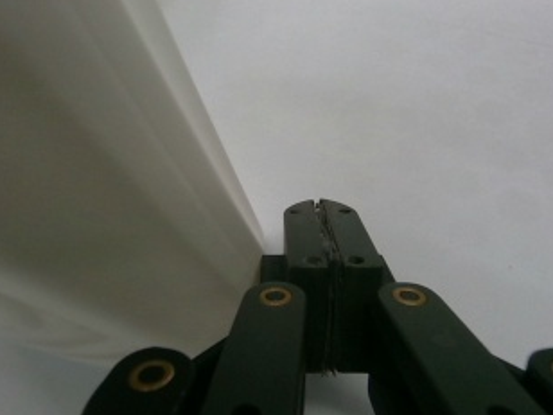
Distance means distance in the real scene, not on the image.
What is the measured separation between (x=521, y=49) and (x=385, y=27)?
5.1 cm

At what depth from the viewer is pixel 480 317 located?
0.328ft

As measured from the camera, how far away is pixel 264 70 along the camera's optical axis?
0.512 ft

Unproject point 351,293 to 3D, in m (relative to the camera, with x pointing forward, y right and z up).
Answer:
(0.074, 0.014, -0.016)

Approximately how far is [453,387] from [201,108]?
0.127 meters

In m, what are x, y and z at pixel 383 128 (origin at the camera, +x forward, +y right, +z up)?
(0.134, 0.037, 0.027)

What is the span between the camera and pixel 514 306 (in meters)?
0.100

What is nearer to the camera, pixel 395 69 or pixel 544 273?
pixel 544 273

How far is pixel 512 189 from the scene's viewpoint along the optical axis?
116 mm

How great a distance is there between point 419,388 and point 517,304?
0.208 feet

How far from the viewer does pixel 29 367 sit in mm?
110

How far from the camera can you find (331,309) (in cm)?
7.7

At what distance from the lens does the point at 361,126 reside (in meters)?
0.136

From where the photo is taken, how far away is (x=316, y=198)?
12.4 centimetres

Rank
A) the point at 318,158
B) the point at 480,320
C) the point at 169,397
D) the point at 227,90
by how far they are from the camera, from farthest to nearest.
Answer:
the point at 227,90, the point at 318,158, the point at 480,320, the point at 169,397

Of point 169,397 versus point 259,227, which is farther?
point 259,227

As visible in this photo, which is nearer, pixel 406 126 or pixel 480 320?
pixel 480 320

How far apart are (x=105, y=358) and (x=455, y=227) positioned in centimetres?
9.9

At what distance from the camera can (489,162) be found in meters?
0.122

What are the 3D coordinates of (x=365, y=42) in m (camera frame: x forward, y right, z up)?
(0.156, 0.036, 0.066)

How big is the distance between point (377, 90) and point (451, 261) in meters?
0.068

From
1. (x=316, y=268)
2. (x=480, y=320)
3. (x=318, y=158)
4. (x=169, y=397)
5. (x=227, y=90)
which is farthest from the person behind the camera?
(x=227, y=90)
